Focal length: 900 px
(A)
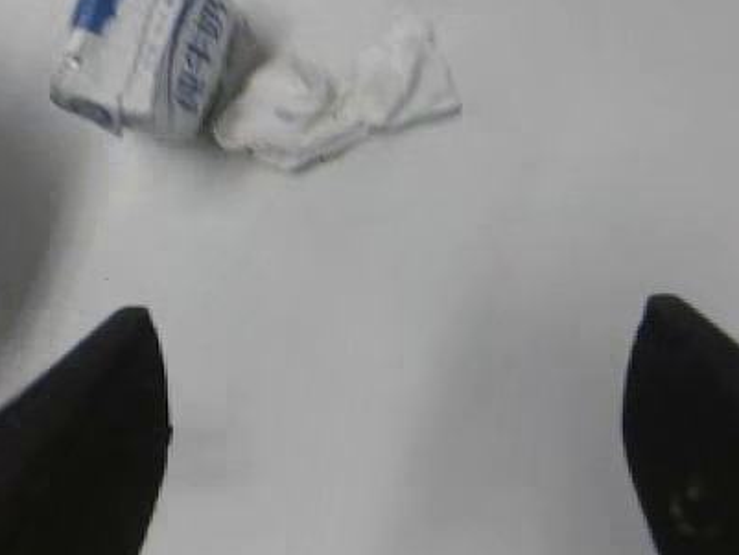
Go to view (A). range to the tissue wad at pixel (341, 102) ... 38.0 cm.
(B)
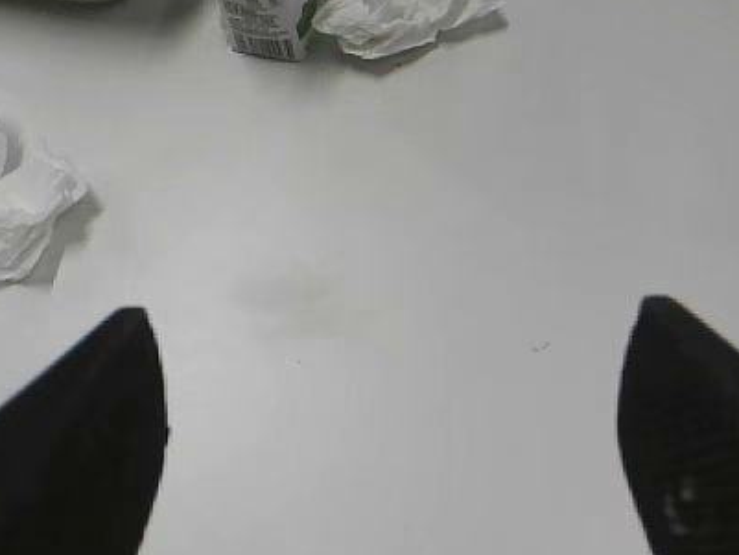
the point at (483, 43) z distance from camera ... 47.7 cm.
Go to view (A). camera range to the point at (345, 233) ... 40.1 cm.
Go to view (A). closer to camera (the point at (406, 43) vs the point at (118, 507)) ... The point at (118, 507).
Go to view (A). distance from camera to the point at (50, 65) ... 39.2 cm.
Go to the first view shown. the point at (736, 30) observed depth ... 40.2 cm.
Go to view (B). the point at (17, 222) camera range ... 42.3 cm.
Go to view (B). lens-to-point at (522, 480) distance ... 40.1 cm.
